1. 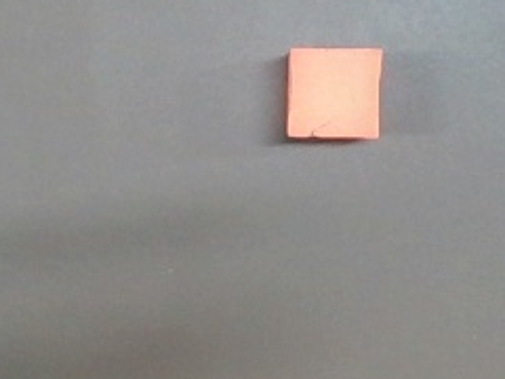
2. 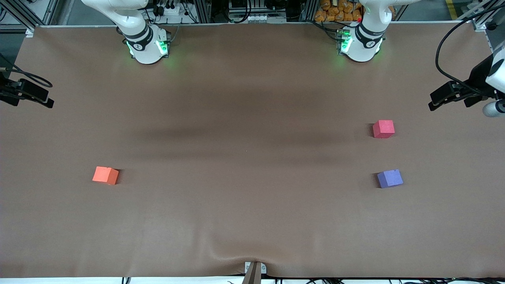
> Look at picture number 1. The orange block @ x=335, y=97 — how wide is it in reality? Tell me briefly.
Around 7.0cm across.
